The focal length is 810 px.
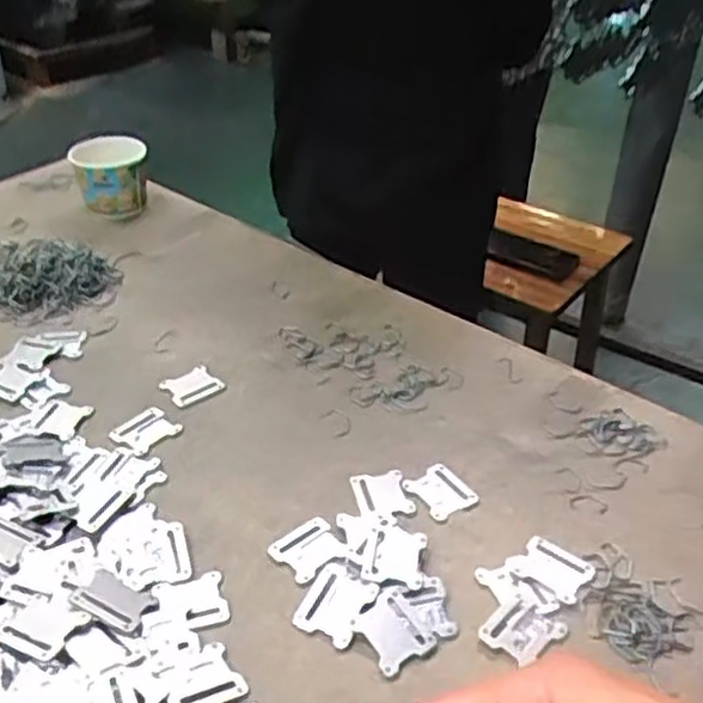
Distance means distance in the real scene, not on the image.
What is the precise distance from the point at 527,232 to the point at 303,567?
3.082ft

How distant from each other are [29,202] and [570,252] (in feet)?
2.754

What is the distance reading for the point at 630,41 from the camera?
152.2 cm

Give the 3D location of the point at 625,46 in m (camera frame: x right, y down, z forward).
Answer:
(0.509, -0.566, 1.524)

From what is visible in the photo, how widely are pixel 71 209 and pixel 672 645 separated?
2.846 ft

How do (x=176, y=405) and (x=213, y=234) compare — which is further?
(x=213, y=234)

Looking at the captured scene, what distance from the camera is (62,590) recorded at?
0.561 meters

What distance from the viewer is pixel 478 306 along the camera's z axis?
129.9 centimetres

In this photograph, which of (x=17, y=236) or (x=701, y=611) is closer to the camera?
(x=701, y=611)

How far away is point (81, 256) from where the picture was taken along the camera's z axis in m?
0.920

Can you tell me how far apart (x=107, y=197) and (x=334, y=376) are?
0.435 metres

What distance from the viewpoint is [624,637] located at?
563mm

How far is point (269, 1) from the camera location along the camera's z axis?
3.759 feet

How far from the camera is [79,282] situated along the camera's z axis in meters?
0.897

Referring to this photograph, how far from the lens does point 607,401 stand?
0.765m

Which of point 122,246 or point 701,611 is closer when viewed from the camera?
point 701,611

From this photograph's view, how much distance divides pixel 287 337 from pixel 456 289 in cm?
53.9

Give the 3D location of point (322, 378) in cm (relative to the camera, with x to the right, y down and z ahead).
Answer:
(-2.8, 2.6, 78.4)

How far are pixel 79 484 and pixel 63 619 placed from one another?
0.141m

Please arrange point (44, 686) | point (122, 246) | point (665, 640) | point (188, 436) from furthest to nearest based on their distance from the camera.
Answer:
point (122, 246) → point (188, 436) → point (665, 640) → point (44, 686)

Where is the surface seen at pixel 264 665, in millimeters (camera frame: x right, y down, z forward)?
(-58, 209, 538)

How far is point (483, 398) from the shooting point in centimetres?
77.1

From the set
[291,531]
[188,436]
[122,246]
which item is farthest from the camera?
[122,246]
